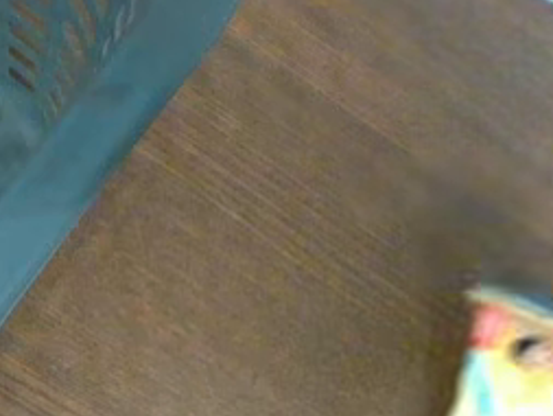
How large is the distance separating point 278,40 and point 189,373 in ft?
0.73

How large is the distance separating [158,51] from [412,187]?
1.155ft

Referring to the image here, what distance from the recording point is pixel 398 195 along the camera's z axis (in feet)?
1.59

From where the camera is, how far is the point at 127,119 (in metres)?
0.15

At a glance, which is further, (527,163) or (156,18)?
(527,163)

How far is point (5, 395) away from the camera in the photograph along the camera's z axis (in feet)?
1.27

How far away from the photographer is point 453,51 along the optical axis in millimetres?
516

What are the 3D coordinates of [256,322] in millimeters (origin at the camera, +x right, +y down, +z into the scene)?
(-13, 71, 440)

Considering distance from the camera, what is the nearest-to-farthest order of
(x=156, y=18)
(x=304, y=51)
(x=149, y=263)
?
(x=156, y=18) < (x=149, y=263) < (x=304, y=51)

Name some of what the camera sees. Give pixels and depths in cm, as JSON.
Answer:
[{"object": "basket", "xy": [36, 220], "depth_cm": 13.8}]

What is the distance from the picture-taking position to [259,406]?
430 mm

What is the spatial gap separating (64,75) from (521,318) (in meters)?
0.30

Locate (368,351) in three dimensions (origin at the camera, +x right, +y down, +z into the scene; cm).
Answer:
(5.5, 9.0, 45.7)

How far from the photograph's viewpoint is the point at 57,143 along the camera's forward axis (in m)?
0.14

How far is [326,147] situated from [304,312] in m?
0.11

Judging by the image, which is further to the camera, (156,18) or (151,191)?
(151,191)

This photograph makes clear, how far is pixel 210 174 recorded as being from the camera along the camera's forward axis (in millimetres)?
450

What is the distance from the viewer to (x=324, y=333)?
1.480 feet
